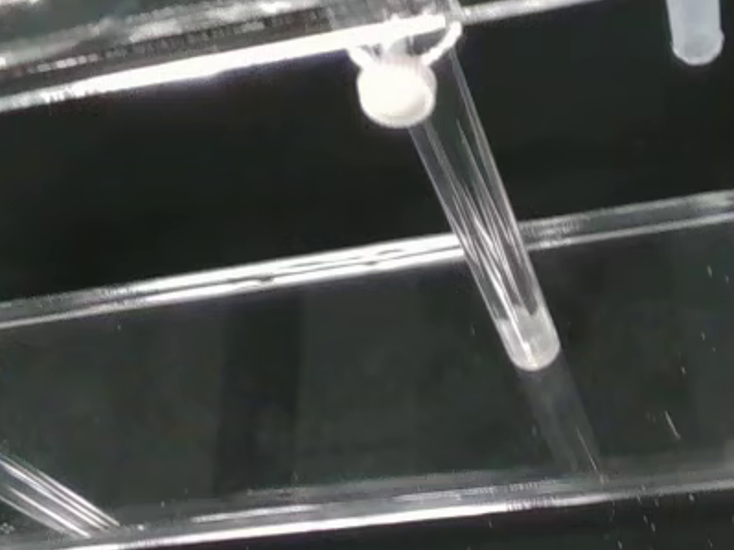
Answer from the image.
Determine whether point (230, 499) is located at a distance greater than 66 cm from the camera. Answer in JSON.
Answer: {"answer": false}
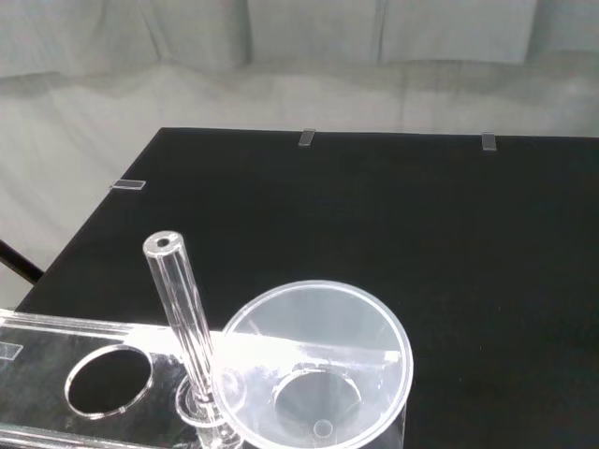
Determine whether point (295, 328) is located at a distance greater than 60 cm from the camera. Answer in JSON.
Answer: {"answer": false}
